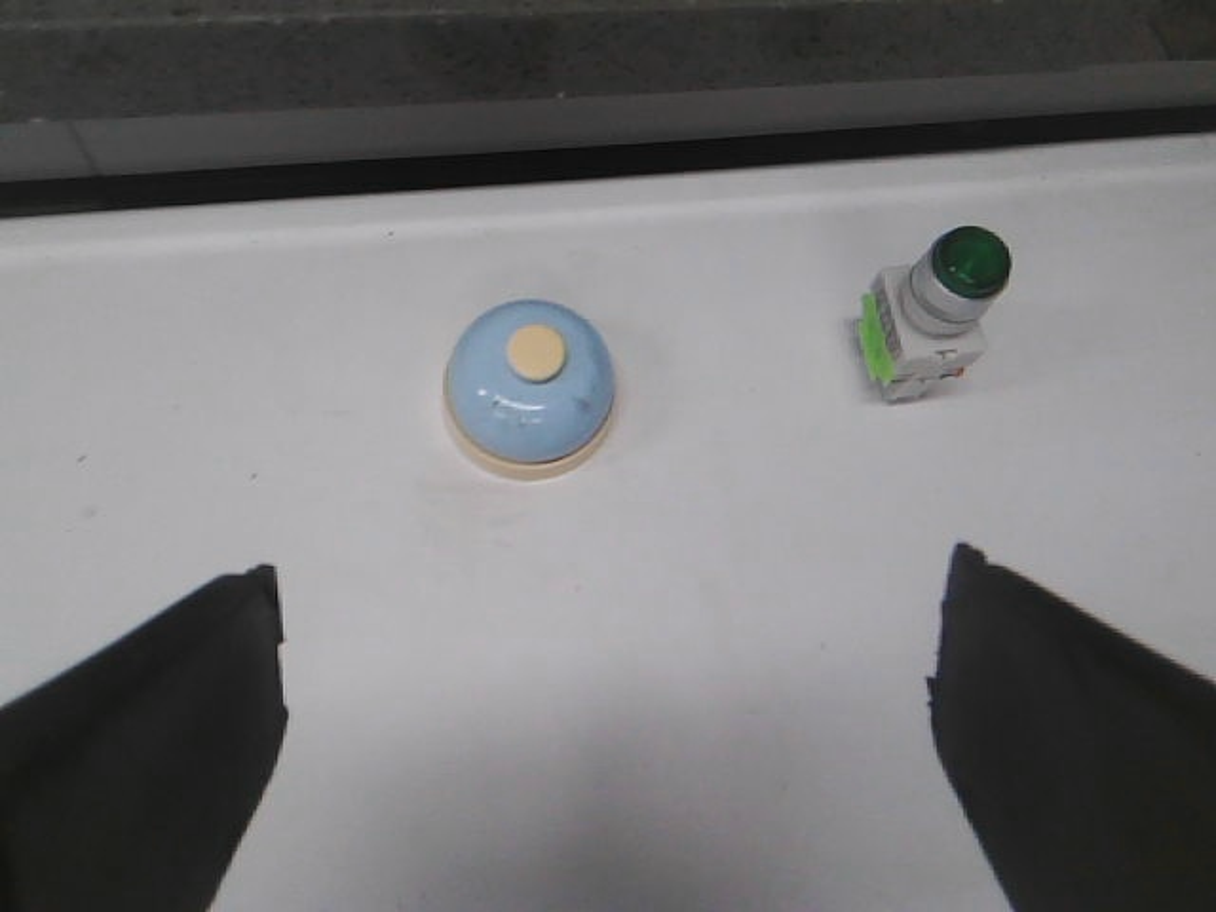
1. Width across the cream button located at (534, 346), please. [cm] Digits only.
1.9
